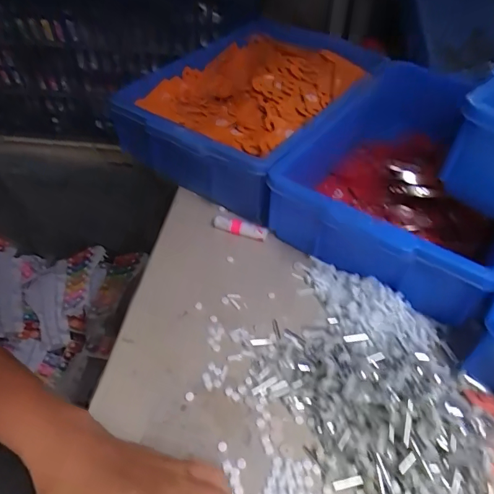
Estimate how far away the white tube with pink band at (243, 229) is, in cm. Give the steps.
Edge pixels: (212, 220), (267, 234)
True span ≈ 7.0 cm
Span in the image = sqrt((267 - 212)^2 + (234 - 220)^2) = 57 px
Focal length ≈ 420 px
Distance from the camera = focal length * true span / span in the image = 420 * 7.0 / 57 = 51.6 cm
